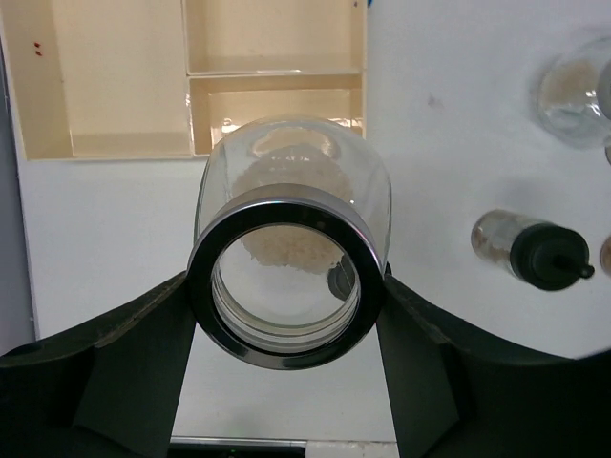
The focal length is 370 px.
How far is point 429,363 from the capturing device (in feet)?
0.270

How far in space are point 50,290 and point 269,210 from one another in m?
0.469

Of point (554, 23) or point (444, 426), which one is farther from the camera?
point (554, 23)

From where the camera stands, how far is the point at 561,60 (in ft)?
1.321

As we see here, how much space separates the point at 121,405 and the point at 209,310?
0.048 m

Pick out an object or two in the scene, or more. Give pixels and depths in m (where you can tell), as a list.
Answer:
- light wooden tray (125, 143): 0.425 m
- wide clear glass jar (291, 243)

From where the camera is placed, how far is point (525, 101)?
1.361 feet

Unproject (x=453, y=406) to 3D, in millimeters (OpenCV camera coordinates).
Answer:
(28, 32, 69)

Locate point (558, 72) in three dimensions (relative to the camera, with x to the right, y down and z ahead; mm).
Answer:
(273, -173, 392)

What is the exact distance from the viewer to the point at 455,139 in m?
0.424

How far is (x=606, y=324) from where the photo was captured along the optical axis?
467 millimetres

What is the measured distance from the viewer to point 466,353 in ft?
0.217

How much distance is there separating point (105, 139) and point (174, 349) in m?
0.384

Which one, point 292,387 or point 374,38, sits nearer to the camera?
point 374,38

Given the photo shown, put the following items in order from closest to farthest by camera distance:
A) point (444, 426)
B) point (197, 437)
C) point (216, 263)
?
point (444, 426) → point (216, 263) → point (197, 437)

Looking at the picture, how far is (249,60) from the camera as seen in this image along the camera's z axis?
405 millimetres

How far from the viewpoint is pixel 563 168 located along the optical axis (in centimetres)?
42.9

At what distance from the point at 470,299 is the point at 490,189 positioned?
13.6 cm
